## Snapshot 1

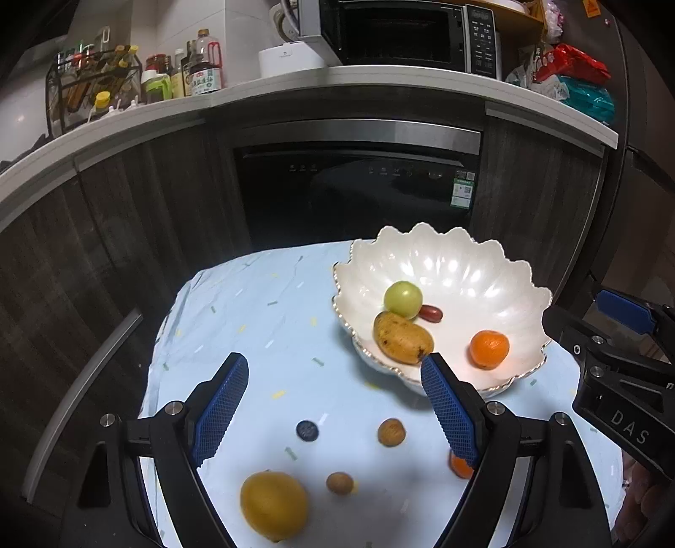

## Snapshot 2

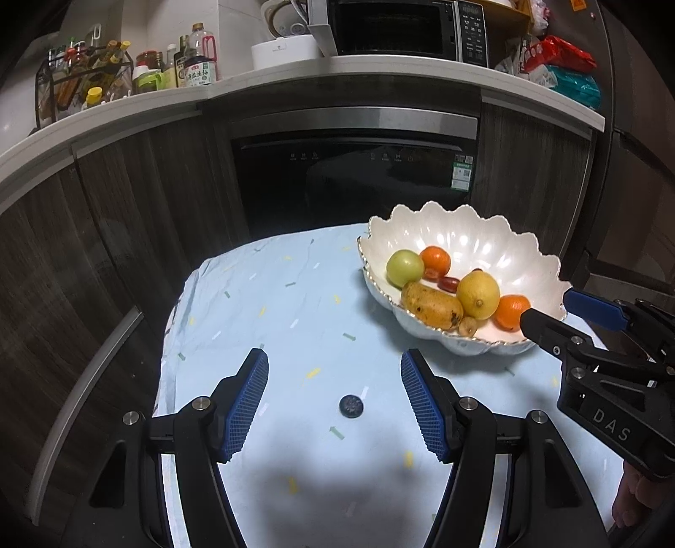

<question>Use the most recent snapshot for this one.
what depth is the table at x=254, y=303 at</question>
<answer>Approximately 32.4 cm.</answer>
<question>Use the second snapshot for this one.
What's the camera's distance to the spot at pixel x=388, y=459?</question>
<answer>Depth: 17.6 cm.</answer>
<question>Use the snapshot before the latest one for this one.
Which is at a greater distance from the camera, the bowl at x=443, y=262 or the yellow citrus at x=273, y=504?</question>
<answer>Farther: the bowl</answer>
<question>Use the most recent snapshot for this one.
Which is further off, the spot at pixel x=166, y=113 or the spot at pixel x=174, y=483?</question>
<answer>The spot at pixel x=166, y=113 lies farther out.</answer>
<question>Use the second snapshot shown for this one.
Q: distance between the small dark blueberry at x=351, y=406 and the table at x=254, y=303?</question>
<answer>About 18.5 cm, straight-line.</answer>
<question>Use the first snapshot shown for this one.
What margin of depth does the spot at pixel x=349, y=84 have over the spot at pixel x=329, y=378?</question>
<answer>10.8 cm.</answer>
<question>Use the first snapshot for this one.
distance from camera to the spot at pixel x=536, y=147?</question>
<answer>About 34.6 cm from the camera.</answer>
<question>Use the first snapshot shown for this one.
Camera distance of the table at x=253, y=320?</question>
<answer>The camera is 33.5 cm from the table at x=253, y=320.</answer>
